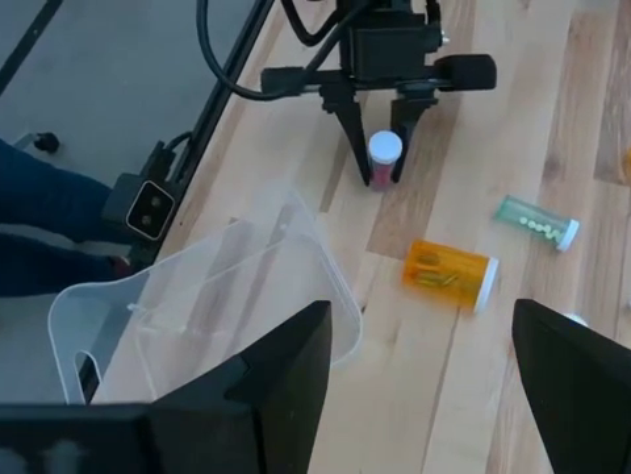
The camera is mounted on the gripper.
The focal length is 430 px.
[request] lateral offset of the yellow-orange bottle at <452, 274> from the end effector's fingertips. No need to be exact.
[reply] Taken left-right from the claw, the yellow-orange bottle at <452, 274> is located 5 centimetres to the right.
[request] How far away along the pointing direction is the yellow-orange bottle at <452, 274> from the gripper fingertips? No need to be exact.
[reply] Along the gripper's pointing direction, the yellow-orange bottle at <452, 274> lies ahead of the fingertips by 21 centimetres.
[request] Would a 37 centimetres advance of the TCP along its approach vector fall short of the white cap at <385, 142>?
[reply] nope
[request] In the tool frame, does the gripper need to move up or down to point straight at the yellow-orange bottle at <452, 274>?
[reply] In the end effector's frame, the vertical direction toward the yellow-orange bottle at <452, 274> is down.
